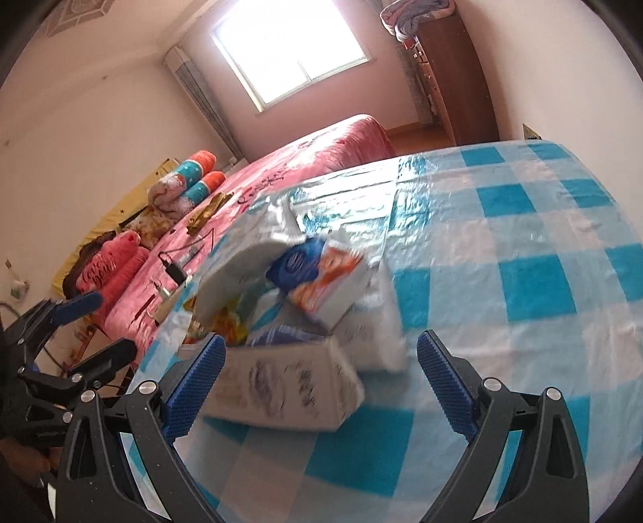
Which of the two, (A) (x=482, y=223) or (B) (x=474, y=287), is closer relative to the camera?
(B) (x=474, y=287)

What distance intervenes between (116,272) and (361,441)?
74.38 inches

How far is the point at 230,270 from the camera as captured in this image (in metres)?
0.20

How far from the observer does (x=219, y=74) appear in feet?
7.00

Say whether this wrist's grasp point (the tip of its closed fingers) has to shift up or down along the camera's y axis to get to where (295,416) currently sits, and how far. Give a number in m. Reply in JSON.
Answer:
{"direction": "down", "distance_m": 0.049}

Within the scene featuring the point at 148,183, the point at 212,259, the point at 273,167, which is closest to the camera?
the point at 212,259

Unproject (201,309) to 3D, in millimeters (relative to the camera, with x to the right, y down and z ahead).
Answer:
(-115, 40, 209)

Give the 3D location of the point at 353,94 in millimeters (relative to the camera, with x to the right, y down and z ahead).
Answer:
(296, -1748, 2069)

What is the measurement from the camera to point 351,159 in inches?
39.60

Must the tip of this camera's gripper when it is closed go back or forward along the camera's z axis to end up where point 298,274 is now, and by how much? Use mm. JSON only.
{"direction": "forward", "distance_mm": 44}

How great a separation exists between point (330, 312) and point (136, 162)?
9.427ft

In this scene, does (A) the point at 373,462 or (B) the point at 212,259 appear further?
(B) the point at 212,259

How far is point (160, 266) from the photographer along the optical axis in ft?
3.65

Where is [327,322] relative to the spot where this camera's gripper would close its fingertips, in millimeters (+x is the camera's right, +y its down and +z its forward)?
(1, -1, 27)

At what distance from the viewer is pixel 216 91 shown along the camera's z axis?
2310 mm

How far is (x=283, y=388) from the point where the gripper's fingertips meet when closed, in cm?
4.1

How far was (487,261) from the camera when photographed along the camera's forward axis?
16.1 cm

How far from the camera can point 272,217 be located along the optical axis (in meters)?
0.22

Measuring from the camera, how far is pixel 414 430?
10.9 cm

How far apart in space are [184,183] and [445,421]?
7.296 feet

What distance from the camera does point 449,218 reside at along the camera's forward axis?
0.21 metres

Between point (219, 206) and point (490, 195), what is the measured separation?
123.0cm

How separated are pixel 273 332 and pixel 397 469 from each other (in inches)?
4.30

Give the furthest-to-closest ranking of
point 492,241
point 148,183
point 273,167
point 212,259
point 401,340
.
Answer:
point 148,183 > point 273,167 > point 212,259 > point 492,241 > point 401,340

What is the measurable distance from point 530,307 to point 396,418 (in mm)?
111

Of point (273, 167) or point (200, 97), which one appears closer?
point (273, 167)

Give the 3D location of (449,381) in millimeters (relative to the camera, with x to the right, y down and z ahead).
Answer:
(45, 42, 75)
